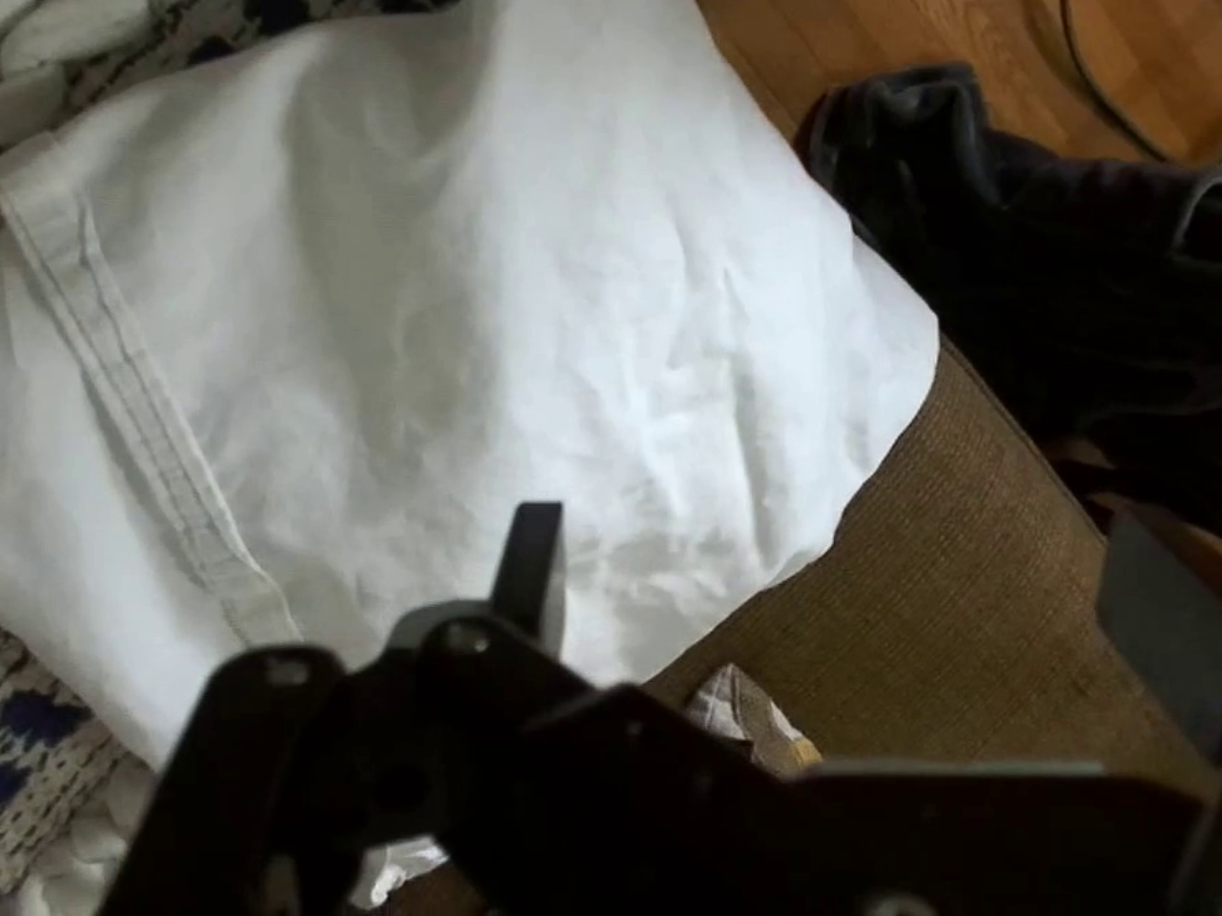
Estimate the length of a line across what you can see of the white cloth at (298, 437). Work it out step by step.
Physical size ≈ 24.0 cm
Edge pixels: (22, 639), (756, 103)
Size in the image = √((756 - 22)² + (639 - 103)²) = 909 px
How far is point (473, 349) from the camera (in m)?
0.231
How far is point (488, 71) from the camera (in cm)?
21.9
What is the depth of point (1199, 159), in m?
1.043
